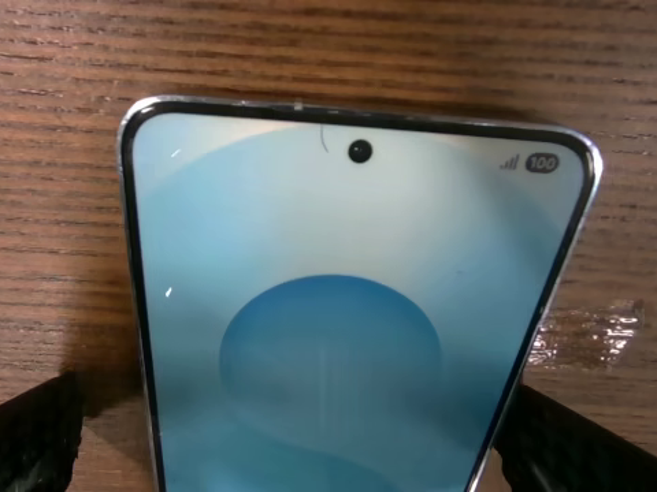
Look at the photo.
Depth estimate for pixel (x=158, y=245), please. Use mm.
Roughly 69mm
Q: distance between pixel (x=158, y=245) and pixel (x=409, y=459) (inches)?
Roughly 2.6in
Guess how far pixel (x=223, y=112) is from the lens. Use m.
Roughly 0.061m
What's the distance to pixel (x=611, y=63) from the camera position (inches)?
Roughly 2.8in
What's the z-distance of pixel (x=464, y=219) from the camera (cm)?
Roughly 6.9cm
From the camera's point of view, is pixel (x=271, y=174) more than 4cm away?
Yep
